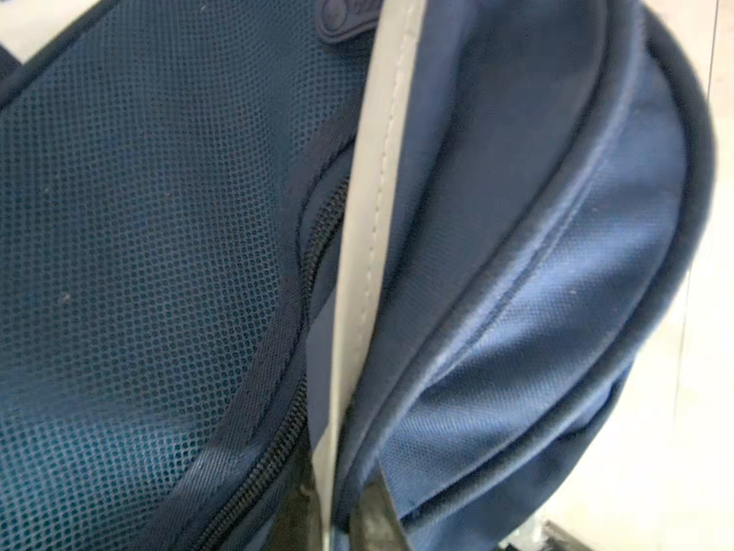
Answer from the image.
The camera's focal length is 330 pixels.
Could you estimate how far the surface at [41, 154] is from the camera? Roughly 7.5 cm from the viewpoint.
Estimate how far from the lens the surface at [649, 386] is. 58.5 cm, roughly.
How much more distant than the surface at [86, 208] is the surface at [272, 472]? Close to 2.6 cm.
